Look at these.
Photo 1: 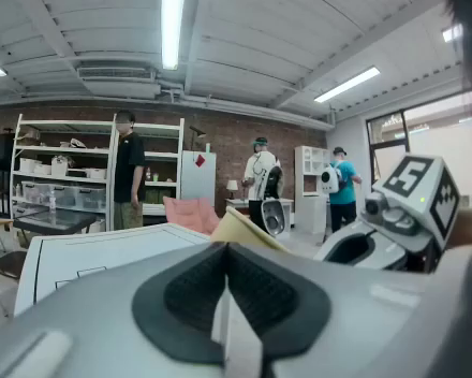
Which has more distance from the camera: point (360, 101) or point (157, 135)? point (360, 101)
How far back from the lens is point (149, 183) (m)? 2.30
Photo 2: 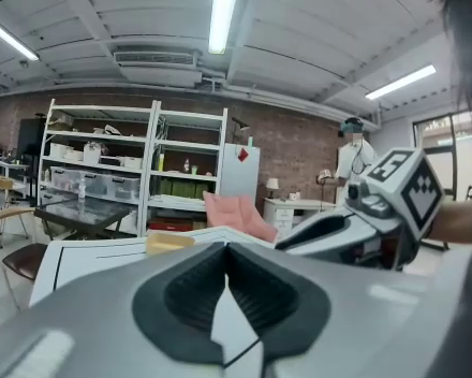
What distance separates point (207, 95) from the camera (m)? 2.85
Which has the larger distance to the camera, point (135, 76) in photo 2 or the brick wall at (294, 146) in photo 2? brick wall at (294, 146) in photo 2
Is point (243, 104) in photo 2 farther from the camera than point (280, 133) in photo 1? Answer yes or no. No.
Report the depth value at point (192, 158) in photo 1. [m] 2.56
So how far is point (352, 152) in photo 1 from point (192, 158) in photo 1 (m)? 4.26
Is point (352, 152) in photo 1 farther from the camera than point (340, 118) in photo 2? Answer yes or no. Yes.
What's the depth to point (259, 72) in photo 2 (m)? 2.55
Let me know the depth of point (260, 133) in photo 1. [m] 3.73
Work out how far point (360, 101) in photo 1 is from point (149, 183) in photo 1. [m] 5.24
